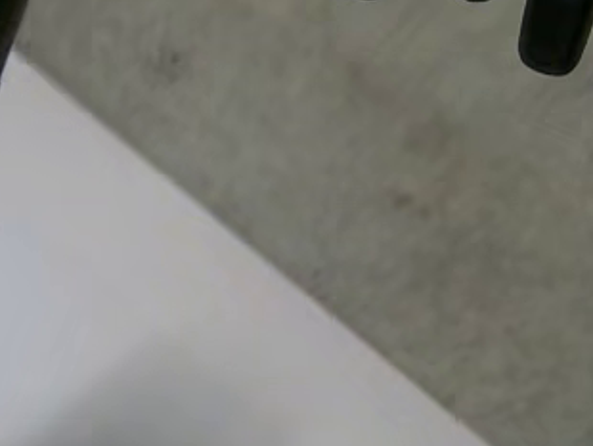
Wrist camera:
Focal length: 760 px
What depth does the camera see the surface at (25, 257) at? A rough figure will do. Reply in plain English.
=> 16 inches from the camera.
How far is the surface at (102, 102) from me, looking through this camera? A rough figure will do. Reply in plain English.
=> Depth: 24 inches.
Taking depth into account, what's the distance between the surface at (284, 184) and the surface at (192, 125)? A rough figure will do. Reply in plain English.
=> 3 inches
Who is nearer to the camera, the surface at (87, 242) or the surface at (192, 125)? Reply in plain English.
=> The surface at (87, 242), by the look of it.
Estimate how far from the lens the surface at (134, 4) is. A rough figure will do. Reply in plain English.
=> 23 inches, roughly.
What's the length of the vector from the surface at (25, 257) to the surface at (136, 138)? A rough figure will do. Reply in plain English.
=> Just about 8 inches.
